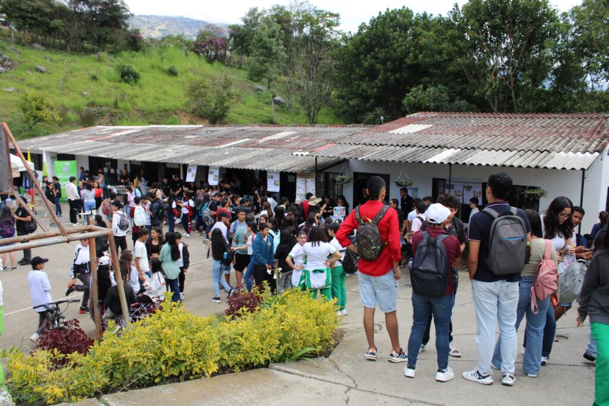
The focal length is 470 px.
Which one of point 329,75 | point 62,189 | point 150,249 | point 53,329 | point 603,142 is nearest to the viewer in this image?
point 53,329

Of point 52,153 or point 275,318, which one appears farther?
point 52,153

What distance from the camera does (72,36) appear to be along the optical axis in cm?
4875

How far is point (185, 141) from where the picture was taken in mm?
21328

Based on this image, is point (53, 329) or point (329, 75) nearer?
point (53, 329)

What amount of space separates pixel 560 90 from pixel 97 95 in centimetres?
3475

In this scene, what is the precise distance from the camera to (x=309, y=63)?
39719 mm

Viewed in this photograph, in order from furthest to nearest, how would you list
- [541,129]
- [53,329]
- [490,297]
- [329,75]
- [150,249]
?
[329,75]
[541,129]
[150,249]
[53,329]
[490,297]

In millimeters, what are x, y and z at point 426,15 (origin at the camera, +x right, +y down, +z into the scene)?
(8135, -12531, 31469)

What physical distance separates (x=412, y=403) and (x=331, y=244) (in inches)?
126

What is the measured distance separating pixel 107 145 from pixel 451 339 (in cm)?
2106

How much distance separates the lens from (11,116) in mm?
33625

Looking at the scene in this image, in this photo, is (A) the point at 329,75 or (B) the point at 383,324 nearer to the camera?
(B) the point at 383,324

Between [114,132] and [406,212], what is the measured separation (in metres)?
21.4

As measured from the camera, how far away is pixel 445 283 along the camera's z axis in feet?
13.8

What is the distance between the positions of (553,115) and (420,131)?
4.05 metres

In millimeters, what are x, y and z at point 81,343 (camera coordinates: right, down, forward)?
(-2696, 1706, 5695)

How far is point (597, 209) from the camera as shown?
10570mm

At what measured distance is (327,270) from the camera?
22.9 ft

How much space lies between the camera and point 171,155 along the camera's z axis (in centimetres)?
1812

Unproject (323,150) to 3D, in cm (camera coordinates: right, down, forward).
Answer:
(56, -153, 1359)

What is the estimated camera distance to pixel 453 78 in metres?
27.9

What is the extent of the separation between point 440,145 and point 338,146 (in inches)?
120
